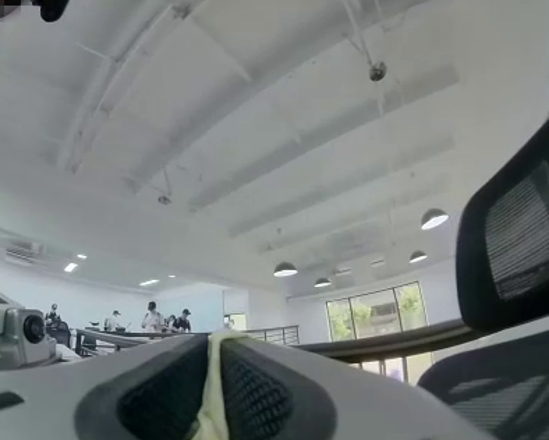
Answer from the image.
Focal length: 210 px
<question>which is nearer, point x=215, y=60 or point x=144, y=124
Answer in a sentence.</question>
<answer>Point x=215, y=60 and point x=144, y=124 differ in depth, and the closer of them is point x=215, y=60.</answer>
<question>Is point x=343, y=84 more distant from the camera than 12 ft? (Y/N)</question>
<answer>N.</answer>
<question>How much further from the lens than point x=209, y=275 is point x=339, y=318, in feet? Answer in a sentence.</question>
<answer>The range offset of point x=339, y=318 beyond point x=209, y=275 is 4.9 ft.</answer>
